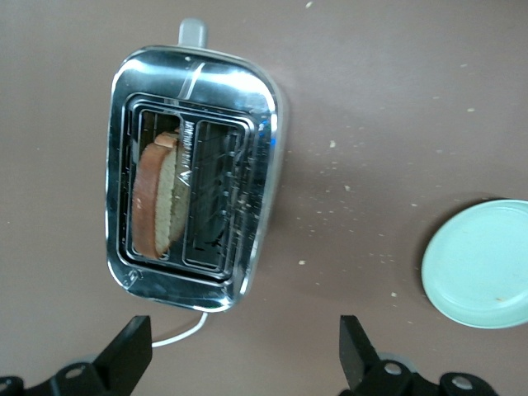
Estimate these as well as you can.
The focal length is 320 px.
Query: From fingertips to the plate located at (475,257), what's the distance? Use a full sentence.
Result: The distance from the fingertips to the plate located at (475,257) is 43.2 cm.
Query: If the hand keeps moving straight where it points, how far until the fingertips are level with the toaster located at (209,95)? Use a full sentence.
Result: The approach depth from the fingertips to the toaster located at (209,95) is about 11.2 cm.
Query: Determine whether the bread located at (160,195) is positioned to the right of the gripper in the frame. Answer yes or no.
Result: no
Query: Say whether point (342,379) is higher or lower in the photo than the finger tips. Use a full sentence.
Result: Point (342,379) is lower in the photo.
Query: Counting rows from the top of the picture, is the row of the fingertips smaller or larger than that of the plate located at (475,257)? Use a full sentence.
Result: The row number is larger for the fingertips.
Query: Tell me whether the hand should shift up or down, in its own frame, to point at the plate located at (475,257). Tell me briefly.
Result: It's down in the gripper's frame.
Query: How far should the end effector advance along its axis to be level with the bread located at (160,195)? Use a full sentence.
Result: The axial distance from the jaws to the bread located at (160,195) is 9.8 cm.
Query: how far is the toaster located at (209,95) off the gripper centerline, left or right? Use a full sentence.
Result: For the fingers to line up with the toaster located at (209,95), the hand should shift 3.7 cm to the left.
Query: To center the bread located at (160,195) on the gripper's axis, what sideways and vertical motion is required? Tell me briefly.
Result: It's 7.5 cm to the left and 5.8 cm up.
